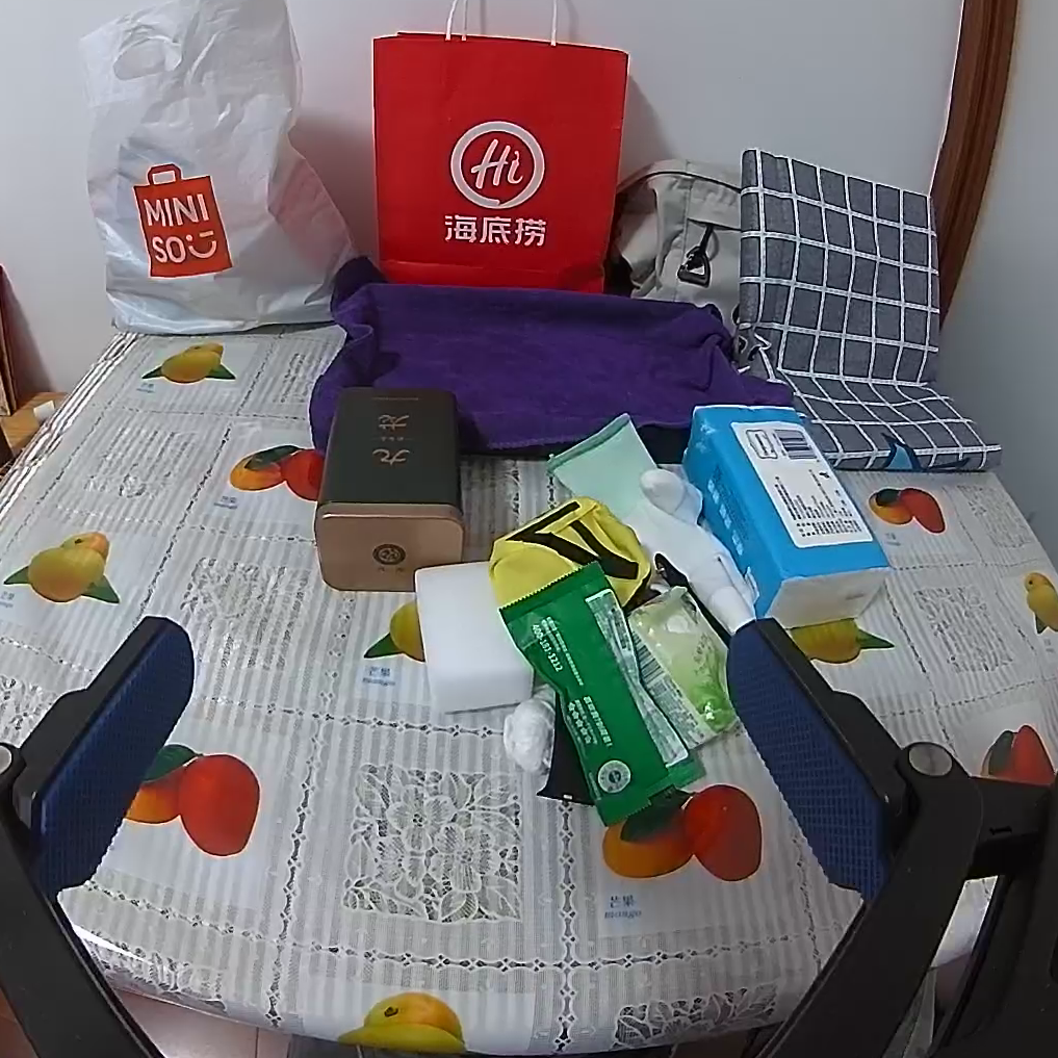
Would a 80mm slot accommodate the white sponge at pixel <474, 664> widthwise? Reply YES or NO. YES
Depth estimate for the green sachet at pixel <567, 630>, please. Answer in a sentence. From the viewpoint of this photo, the green sachet at pixel <567, 630> is 293mm away.
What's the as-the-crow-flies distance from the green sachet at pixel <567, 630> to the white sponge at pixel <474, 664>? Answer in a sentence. The actual distance between the green sachet at pixel <567, 630> and the white sponge at pixel <474, 664> is close to 47mm.
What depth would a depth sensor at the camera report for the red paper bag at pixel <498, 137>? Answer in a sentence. In this image, the depth of the red paper bag at pixel <498, 137> is roughly 531mm.
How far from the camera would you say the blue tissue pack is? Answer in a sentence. In this image, the depth of the blue tissue pack is roughly 355mm.
